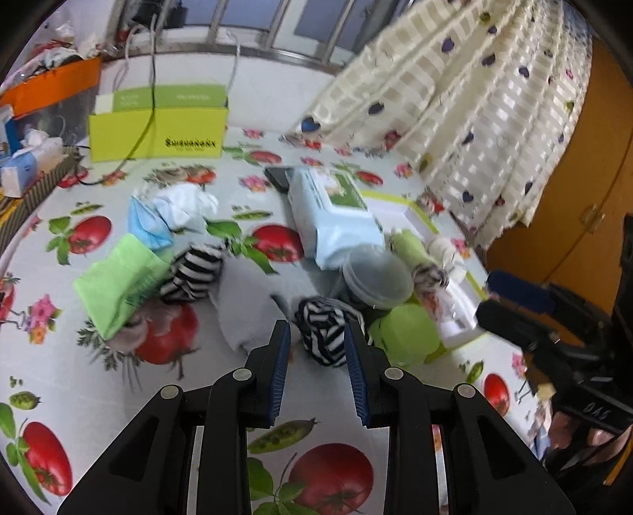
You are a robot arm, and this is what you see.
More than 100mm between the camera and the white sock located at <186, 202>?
Yes

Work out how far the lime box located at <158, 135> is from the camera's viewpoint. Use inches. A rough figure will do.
12in

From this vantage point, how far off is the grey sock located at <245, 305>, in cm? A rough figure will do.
17cm

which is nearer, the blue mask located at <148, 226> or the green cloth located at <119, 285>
The green cloth

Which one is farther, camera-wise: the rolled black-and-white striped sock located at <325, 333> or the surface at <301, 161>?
The surface at <301, 161>

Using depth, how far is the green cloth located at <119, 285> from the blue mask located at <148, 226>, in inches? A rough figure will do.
3in

